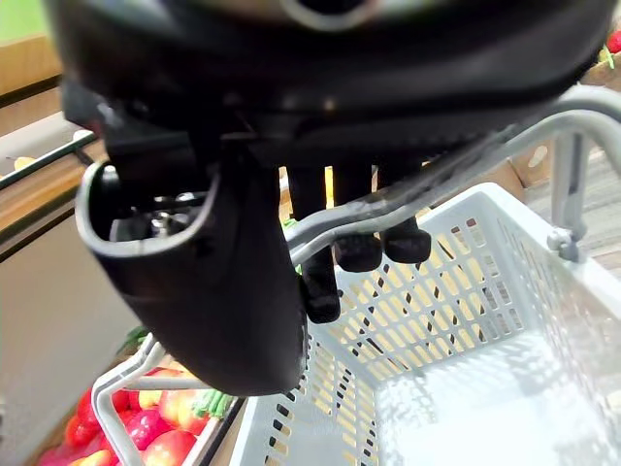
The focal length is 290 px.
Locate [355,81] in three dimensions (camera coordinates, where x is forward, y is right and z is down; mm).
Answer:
(45, 6, -24)

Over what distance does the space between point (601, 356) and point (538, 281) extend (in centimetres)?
7.1

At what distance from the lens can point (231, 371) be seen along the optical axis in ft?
0.252

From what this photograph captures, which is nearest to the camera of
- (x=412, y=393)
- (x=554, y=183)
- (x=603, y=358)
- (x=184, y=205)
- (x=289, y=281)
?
(x=184, y=205)

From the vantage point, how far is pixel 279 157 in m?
0.061

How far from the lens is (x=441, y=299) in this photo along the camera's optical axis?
315mm

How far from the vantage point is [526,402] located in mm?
281

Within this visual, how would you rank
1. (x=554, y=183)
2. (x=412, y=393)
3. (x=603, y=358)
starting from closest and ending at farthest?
(x=554, y=183), (x=603, y=358), (x=412, y=393)

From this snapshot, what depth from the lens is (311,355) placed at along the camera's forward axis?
0.320 meters

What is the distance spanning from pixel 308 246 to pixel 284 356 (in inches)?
1.29

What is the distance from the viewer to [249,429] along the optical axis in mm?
225

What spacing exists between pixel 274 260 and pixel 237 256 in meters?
0.012

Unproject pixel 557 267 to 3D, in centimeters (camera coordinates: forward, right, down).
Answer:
(16.7, 13.7, 1.7)

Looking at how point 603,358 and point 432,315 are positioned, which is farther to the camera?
point 432,315

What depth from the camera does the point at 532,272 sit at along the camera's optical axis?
228 millimetres

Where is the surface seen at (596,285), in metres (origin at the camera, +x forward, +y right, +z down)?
(0.140, 0.134, 0.023)

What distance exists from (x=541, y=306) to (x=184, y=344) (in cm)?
29.3

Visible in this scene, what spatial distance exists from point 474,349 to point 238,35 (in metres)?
0.380

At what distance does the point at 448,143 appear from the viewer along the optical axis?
0.063 m

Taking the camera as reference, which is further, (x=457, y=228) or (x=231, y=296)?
(x=457, y=228)

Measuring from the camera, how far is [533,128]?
0.223ft

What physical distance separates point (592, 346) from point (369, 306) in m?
0.192

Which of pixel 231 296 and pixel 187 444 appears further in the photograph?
pixel 187 444
